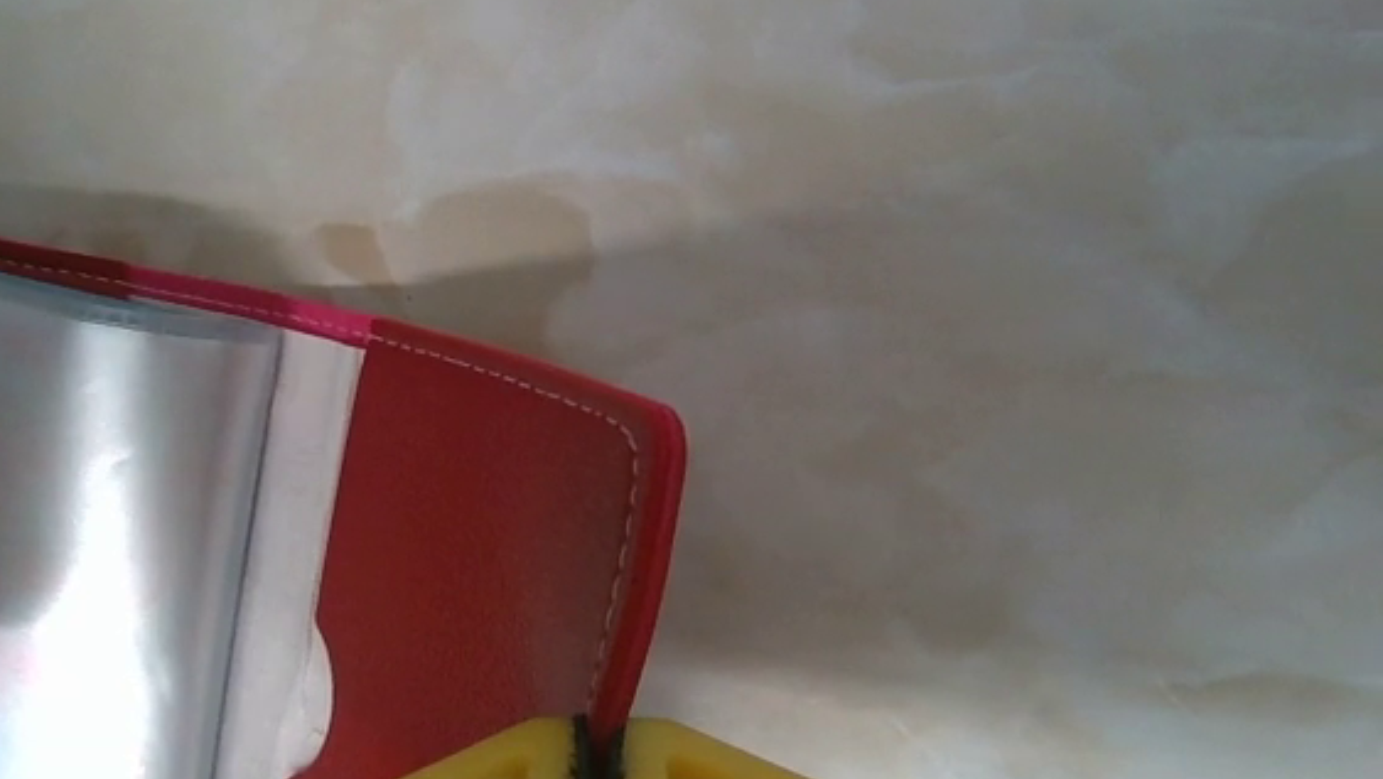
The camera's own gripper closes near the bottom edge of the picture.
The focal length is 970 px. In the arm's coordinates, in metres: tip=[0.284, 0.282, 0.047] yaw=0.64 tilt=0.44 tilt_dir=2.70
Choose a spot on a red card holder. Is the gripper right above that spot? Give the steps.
Red card holder: at (507, 485)
Spot straight below the gripper: (662, 648)
Offset right in the image ≈ -0.019 m
Offset up in the image ≈ 0.023 m
Image right, in the arm's axes = (cos(yaw), sin(yaw)) = (cos(0.64), sin(0.64)) = (0.802, 0.597)
Image up, in the arm's axes = (-sin(yaw), cos(yaw)) = (-0.597, 0.802)
Move = offset right · image right + offset up · image up = -0.019 · (0.802, 0.597) + 0.023 · (-0.597, 0.802) = (-0.029, 0.007) m
Target = tip + move = (0.284, 0.282) + (-0.029, 0.007) = (0.255, 0.289) m
Length of the move = √((-0.029)² + 0.007²) = 0.030 m
Lined up (within 0.02 m)? 0.030 ≥ 0.02, so no
